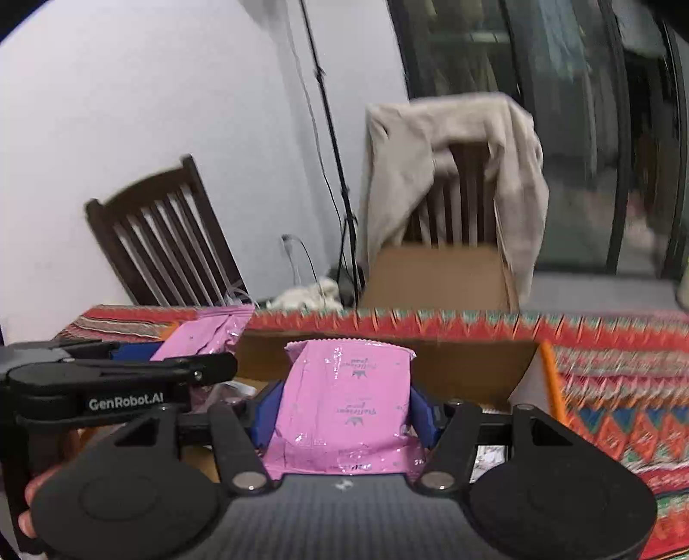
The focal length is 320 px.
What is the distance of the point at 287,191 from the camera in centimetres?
142.7

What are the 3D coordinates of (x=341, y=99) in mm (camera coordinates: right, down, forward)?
(-21, -1002, 1277)

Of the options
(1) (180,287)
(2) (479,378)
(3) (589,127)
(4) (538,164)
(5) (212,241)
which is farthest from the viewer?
(3) (589,127)

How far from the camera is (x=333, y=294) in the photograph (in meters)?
0.90

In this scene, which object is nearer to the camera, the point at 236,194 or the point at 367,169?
the point at 367,169

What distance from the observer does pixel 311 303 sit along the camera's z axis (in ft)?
2.86

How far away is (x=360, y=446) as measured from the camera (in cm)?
10.2

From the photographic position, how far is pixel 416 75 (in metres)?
1.21

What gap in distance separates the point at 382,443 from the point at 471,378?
14.0 cm

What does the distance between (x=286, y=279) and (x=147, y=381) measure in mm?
1374

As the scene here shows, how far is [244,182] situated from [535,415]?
1.26 metres

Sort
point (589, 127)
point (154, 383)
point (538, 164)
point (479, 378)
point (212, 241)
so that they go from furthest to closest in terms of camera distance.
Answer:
point (589, 127)
point (212, 241)
point (538, 164)
point (479, 378)
point (154, 383)

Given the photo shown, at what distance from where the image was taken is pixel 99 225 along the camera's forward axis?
0.56 m

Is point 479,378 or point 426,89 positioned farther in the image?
point 426,89

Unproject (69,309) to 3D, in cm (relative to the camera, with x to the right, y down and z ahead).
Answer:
(-63.5, -0.5, 53.3)

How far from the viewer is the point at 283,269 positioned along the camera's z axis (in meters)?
1.43

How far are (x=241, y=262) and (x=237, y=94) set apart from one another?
0.70 meters

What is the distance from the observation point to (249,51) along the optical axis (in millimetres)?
1010

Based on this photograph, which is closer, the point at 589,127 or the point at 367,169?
the point at 367,169

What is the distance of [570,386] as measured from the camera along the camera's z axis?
21.7cm

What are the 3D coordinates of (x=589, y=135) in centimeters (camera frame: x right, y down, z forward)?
(128.1, -92.5, 111.7)

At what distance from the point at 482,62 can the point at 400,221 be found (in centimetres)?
109.9

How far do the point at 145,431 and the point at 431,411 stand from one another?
3.38 inches
